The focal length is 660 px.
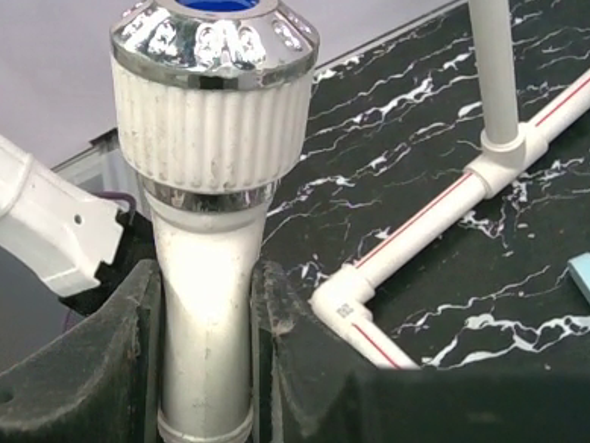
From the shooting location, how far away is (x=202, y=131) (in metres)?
0.109

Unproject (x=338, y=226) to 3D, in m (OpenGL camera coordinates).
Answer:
(0.038, -0.004, -0.604)

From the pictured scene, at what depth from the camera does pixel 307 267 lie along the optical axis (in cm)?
58.9

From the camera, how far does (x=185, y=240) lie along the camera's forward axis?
0.413 ft

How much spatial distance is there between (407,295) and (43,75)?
0.466m

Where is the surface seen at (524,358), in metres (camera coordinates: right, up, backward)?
(0.161, -0.097, -0.482)

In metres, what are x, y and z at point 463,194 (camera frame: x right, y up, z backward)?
(0.136, 0.022, -0.550)

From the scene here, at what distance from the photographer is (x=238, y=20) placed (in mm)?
108

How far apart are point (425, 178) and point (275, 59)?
51.2 cm

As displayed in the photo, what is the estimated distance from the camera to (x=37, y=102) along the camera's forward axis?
28.80 inches

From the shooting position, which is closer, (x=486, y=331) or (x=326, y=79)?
(x=486, y=331)

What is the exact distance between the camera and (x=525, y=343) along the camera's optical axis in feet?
1.604

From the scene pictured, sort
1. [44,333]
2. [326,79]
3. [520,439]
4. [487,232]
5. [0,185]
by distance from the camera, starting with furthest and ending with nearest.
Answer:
[326,79], [44,333], [487,232], [0,185], [520,439]

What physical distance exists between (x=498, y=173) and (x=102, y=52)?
44.1cm

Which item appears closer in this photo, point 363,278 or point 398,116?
point 363,278

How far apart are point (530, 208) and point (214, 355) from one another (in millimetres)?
468

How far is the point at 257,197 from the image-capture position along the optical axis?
0.403ft

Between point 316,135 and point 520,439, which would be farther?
point 316,135

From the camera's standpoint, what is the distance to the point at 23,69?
697 mm

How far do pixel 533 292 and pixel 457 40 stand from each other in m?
0.309

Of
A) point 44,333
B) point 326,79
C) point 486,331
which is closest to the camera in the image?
point 486,331

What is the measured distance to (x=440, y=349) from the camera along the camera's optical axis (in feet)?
1.659

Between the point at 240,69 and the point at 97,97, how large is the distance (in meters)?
0.698
